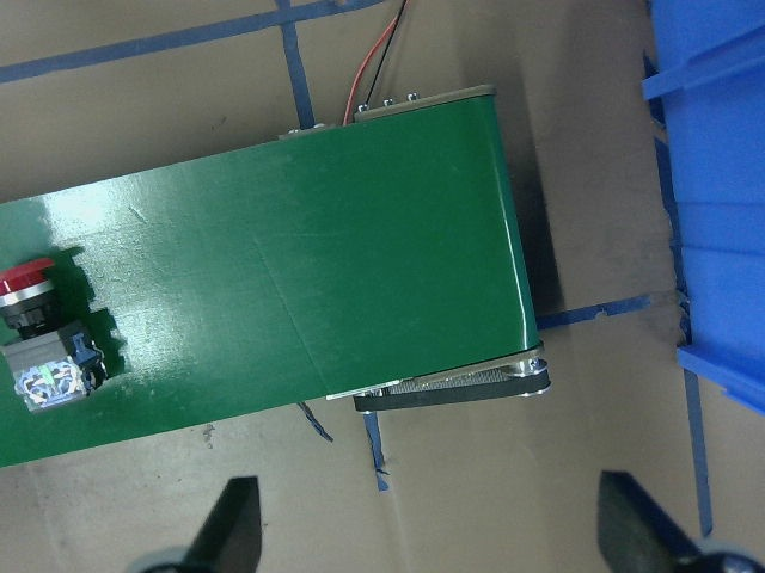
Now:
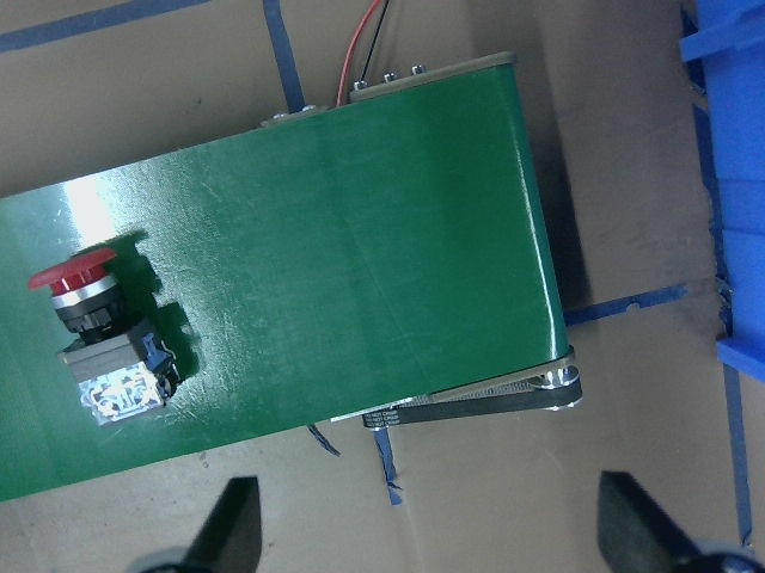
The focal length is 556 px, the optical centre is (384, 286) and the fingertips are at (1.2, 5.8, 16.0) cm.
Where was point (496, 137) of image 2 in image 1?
[477, 157]
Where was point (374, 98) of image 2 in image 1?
[373, 119]
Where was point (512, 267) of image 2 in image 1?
[488, 267]
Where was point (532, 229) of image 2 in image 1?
[507, 236]
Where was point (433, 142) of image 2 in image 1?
[419, 160]
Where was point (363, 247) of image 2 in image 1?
[344, 252]
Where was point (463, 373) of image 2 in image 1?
[439, 360]
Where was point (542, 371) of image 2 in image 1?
[514, 361]
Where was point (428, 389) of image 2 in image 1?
[406, 375]
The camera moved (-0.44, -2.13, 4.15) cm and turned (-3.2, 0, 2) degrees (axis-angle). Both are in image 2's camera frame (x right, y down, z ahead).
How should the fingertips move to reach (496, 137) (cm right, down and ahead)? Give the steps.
In image 1: (477, 157)
Lens distortion: small
With the camera's turn undone = (477, 157) rotated by (3.2, 0, -2) degrees = (473, 121)
Disparity in x = 473 - 496 = -23 px
Pixels from centre = 473 - 384 = 89 px
Depth = (focal length * move right - pixels from centre * move ahead) / disparity = (556 * (-0.44) - 89 * 4.15) / (-23) = (-244.64 - 369.35) / (-23) = -613.99 / (-23) = 26.7 cm
Right of the camera = (x - centre x) * depth / focal length = (496 - 384) * 26.7 / 556 = 5.4 cm
Down from the camera = (y - centre y) * depth / focal length = (137 - 286) * 26.7 / 556 = -7.2 cm
Offset = (right, down, depth) - fingertips = (5.4, -7.2, 26.7) - (1.2, 5.8, 16.0) = (4.2, -13.0, 10.7) cm
Between the fingers? no
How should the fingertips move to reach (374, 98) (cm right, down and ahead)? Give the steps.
In image 1: (373, 119)
Lens distortion: small
With the camera's turn undone = (373, 119) rotated by (3.2, 0, -2) degrees = (366, 85)
Disparity in y = 85 - 98 = -13 px
Pixels from centre = 85 - 286 = -201 px
Depth = (focal length * move down - pixels from centre * move ahead) / disparity = (556 * (-2.13) - (-201) * 4.15) / (-13) = (-1184.28 - (-834.15)) / (-13) = -350.13 / (-13) = 26.9 cm
Right of the camera = (x - centre x) * depth / focal length = (374 - 384) * 26.9 / 556 = -0.5 cm
Down from the camera = (y - centre y) * depth / focal length = (98 - 286) * 26.9 / 556 = -9.1 cm
Offset = (right, down, depth) - fingertips = (-0.5, -9.1, 26.9) - (1.2, 5.8, 16.0) = (-1.7, -14.9, 10.9) cm
Between the fingers? no
